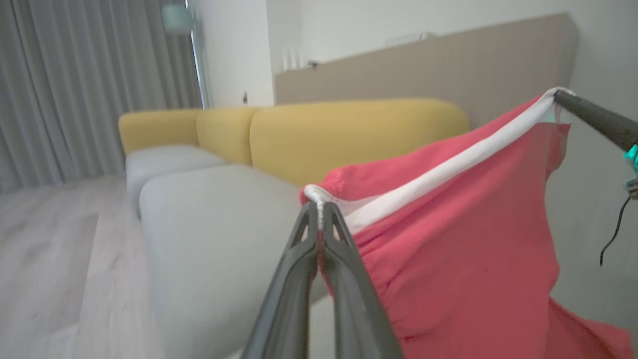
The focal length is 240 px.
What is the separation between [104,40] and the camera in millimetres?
2430

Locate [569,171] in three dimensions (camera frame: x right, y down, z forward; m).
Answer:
(0.887, -0.067, 0.828)

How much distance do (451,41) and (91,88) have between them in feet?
10.976

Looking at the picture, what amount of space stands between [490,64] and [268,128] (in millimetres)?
958

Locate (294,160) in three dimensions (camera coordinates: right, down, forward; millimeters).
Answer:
(-112, -138, 1114)

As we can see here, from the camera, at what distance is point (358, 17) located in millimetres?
1351

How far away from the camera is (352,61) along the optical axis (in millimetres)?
1145

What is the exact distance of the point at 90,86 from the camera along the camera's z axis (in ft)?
8.032

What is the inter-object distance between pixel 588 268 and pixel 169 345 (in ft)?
4.340

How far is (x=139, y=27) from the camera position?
2587 mm

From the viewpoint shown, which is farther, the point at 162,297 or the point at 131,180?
the point at 131,180

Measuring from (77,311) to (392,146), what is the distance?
1.239m

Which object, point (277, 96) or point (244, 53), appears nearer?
point (277, 96)

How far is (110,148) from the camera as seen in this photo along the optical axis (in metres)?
2.681

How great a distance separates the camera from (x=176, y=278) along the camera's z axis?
50.4cm

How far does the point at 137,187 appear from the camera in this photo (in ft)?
4.391

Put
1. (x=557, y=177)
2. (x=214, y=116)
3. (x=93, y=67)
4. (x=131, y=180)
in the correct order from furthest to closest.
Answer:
(x=93, y=67)
(x=214, y=116)
(x=131, y=180)
(x=557, y=177)

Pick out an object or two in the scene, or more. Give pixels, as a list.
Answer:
- white band (448, 165)
